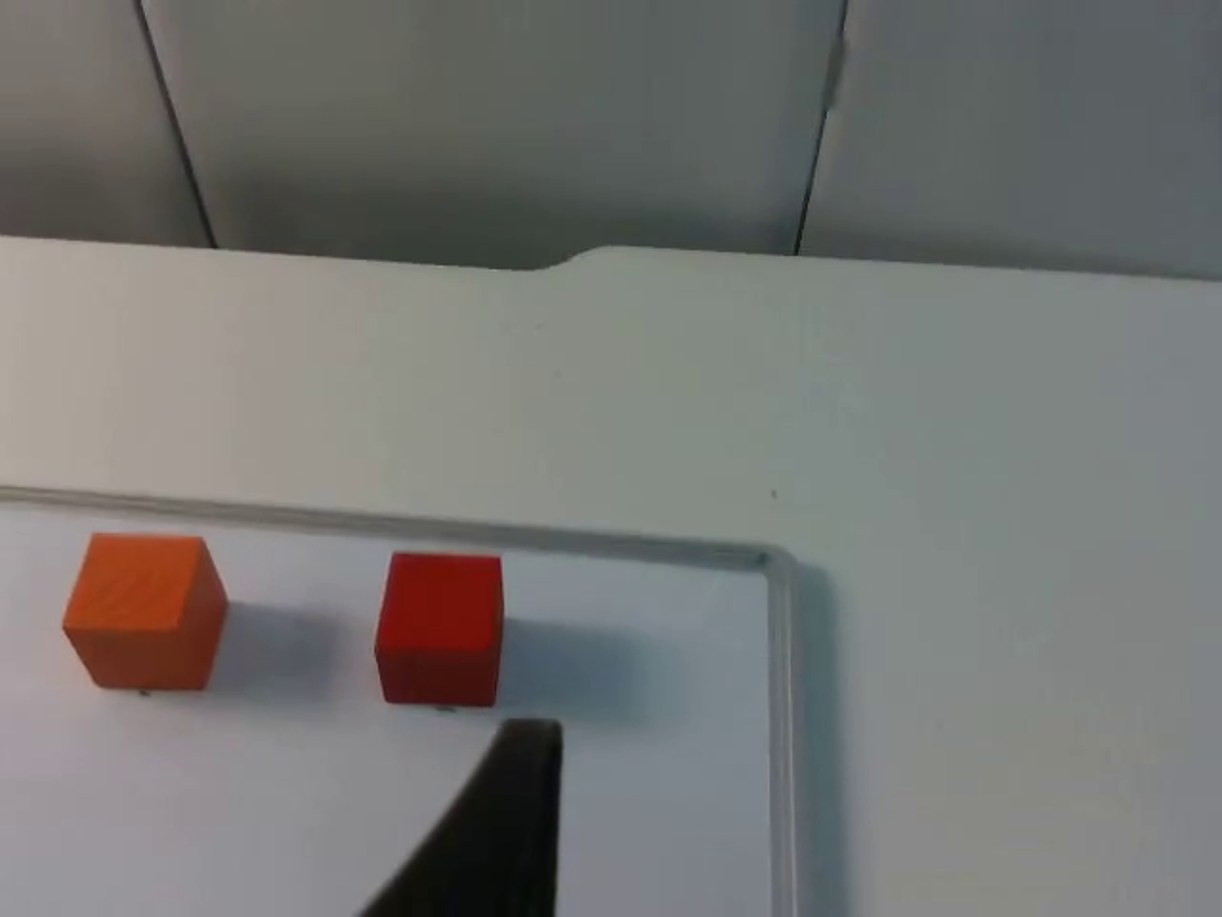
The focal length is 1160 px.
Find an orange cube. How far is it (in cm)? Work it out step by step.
Location: (146, 608)
Endpoints: (68, 609), (224, 615)
Size in pixels = sqrt((224 - 68)**2 + (615 - 609)**2) = 156 px
Actual size ~ 7.0 cm
Distance from the camera = focal length * actual size / size in pixels = 1160 * 7.0 / 156 = 52.1 cm
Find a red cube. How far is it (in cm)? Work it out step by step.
Location: (443, 623)
Endpoints: (436, 703), (442, 552)
Size in pixels = sqrt((442 - 436)**2 + (703 - 552)**2) = 151 px
Actual size ~ 6.9 cm
Distance from the camera = focal length * actual size / size in pixels = 1160 * 6.9 / 151 = 53.0 cm
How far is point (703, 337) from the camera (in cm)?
69.5
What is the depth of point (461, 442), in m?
0.638
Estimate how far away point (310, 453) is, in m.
0.630
